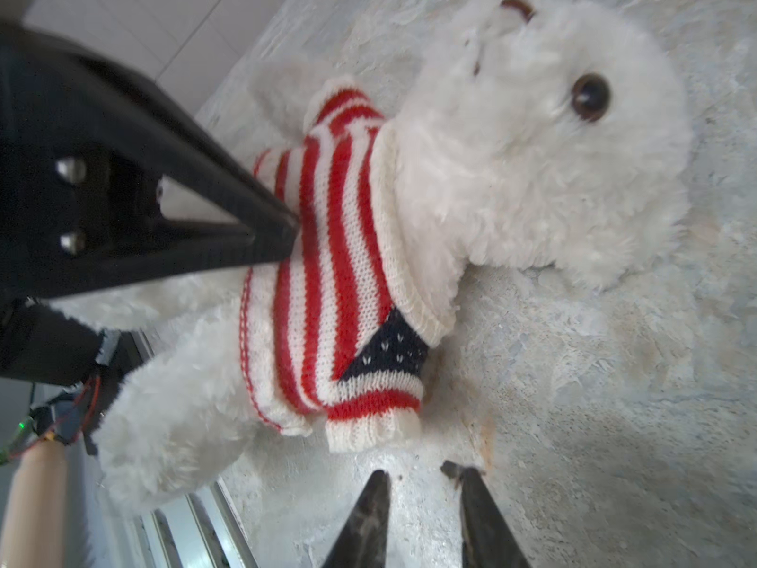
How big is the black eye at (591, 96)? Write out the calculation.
Real size ≈ 1.5 cm
Edges: (572, 89), (609, 104)
Apparent size = √((609 − 572)² + (104 − 89)²) = 40 px
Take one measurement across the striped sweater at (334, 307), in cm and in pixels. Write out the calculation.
Real size ≈ 13.9 cm
Edges: (284, 150), (379, 443)
Apparent size = √((379 − 284)² + (443 − 150)²) = 308 px
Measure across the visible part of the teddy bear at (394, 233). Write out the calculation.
Real size ≈ 28.2 cm
Edges: (92, 325), (690, 145)
Apparent size = √((690 − 92)² + (325 − 145)²) = 625 px
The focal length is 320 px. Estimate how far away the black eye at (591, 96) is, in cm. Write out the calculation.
Depth = focal length × real size / apparent size = 320 × 1.5 / 40 = 12.0 cm
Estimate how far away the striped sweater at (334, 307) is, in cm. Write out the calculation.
Depth = focal length × real size / apparent size = 320 × 13.9 / 308 = 14.4 cm
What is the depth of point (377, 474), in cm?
9.9
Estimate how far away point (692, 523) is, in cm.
12.3
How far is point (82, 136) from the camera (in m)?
0.089
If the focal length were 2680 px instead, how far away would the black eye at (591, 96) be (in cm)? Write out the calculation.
Depth = focal length × real size / apparent size = 2680 × 1.5 / 40 = 100.5 cm
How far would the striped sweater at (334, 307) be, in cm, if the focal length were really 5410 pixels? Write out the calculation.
Depth = focal length × real size / apparent size = 5410 × 13.9 / 308 = 244.2 cm
